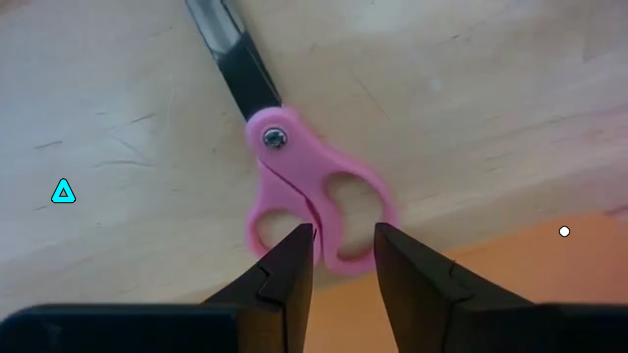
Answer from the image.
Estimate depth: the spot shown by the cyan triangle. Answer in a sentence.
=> The depth of the spot shown by the cyan triangle is 11 centimeters.
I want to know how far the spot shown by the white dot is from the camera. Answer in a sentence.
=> The photo places the spot shown by the white dot at a depth of 14 centimeters.
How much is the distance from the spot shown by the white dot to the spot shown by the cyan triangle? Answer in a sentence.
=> In the real scene, the spot shown by the white dot and the spot shown by the cyan triangle are separated by 20 centimeters, point to point.
